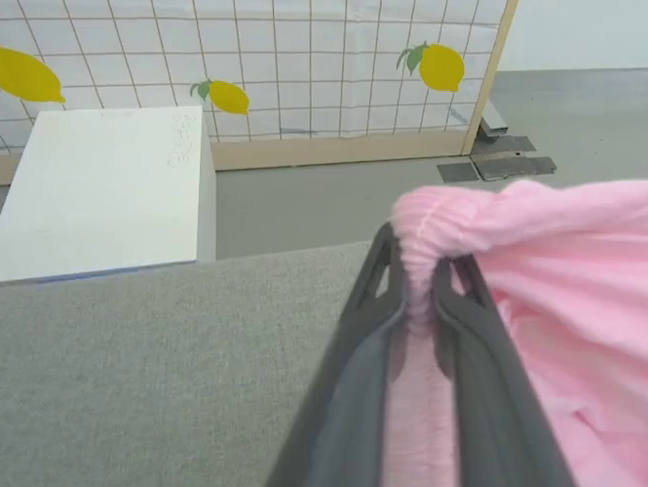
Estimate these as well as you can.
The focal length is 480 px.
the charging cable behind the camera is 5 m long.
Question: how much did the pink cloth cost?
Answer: i can't tell the price of the pink cloth from a photo.

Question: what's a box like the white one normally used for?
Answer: a box is normally used for storing or carrying things.

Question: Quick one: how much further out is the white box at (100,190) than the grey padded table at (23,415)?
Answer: 38.1 cm

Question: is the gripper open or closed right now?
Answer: it's closed, pinching some fabric between its fingers.

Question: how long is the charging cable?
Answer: 5 m

